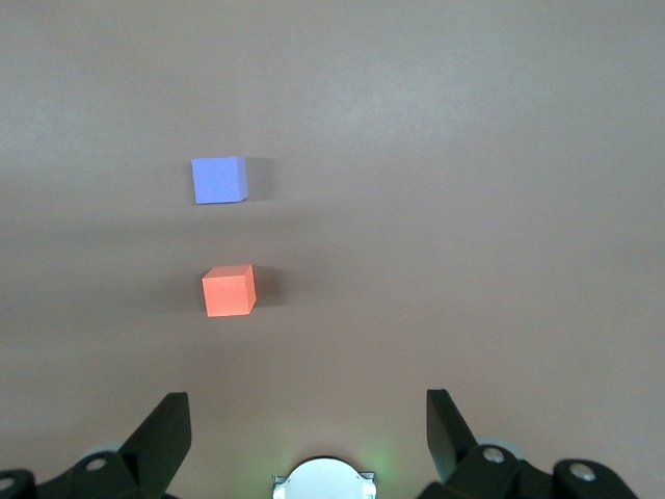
Measured from the camera, the farther of the surface at (472, 122) and the surface at (580, 347) is the surface at (580, 347).
The distance from the camera to the surface at (127, 468) is 4 in.
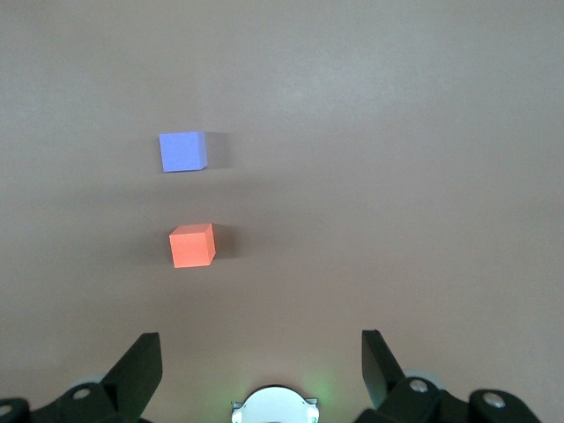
Measured from the camera, the farther of the surface at (277, 367) and the surface at (223, 175) is the surface at (277, 367).
The distance from the camera to the surface at (29, 260) is 26 in.
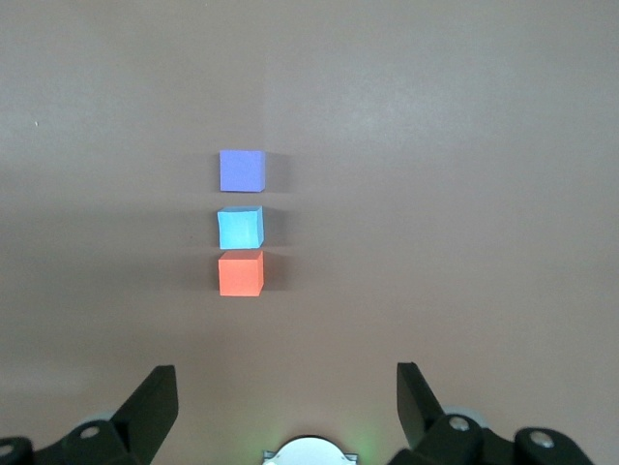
Measured from the camera, the farther of the surface at (82, 15) and the surface at (489, 413) is the surface at (489, 413).
The distance from the camera to the surface at (32, 201) is 25 in.
